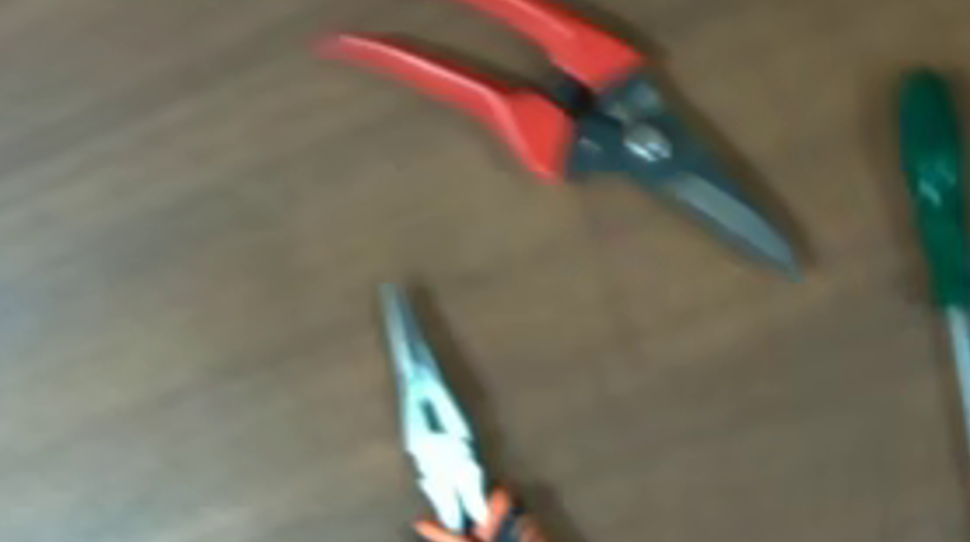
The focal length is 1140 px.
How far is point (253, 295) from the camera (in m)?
0.385
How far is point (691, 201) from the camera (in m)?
0.355
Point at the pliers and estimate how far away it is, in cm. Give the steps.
Position in the image: (590, 124)
Edge pixels: (547, 180), (622, 41)
Apparent size = √((622 - 547)² + (180 - 41)²) = 158 px
True size ≈ 5.0 cm
Distance = focal length × true size / apparent size = 1140 × 5.0 / 158 = 36.1 cm
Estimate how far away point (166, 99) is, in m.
0.402
